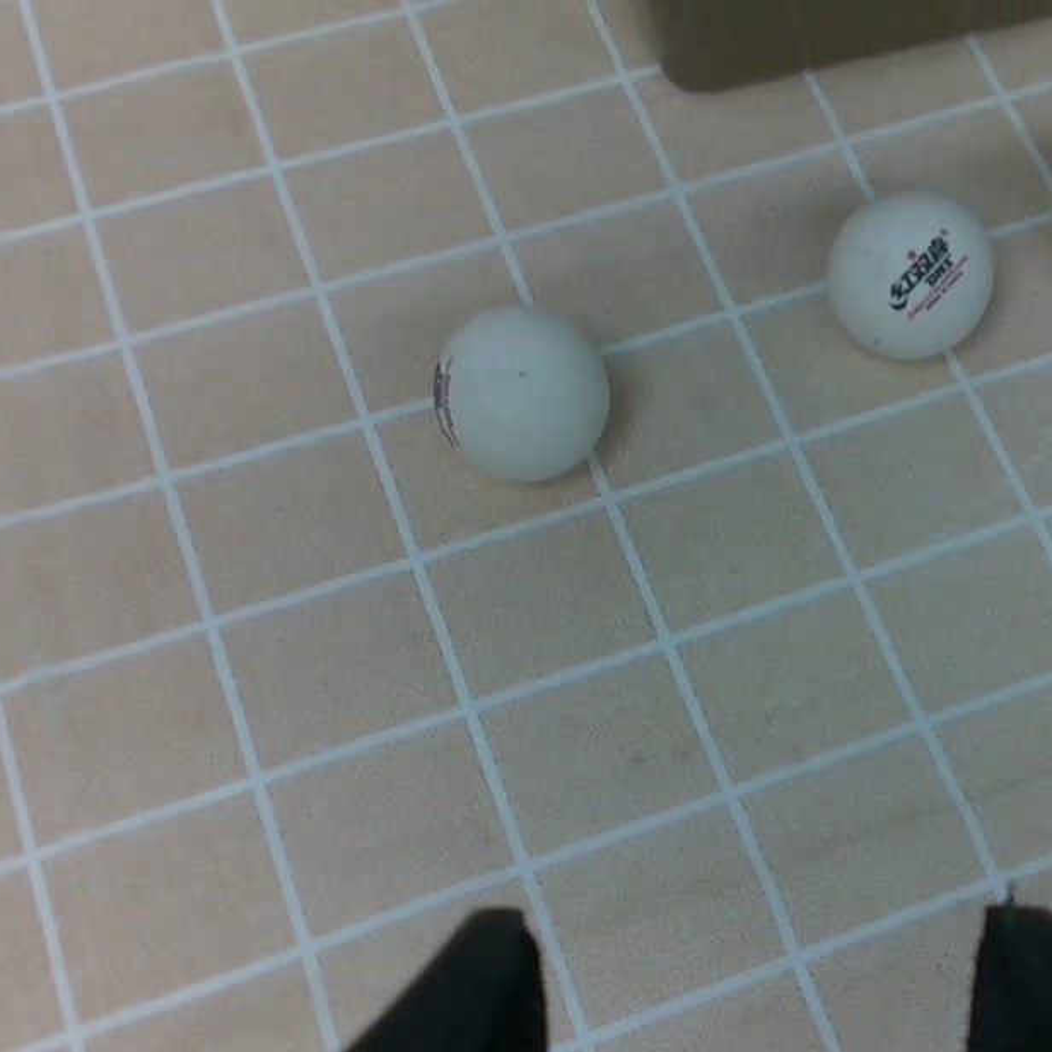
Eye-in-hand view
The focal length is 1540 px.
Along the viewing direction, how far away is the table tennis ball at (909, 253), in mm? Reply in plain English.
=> The depth of the table tennis ball at (909, 253) is 357 mm.
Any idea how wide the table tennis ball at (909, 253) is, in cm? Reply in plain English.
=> The span of the table tennis ball at (909, 253) from edge to edge is 4 cm.
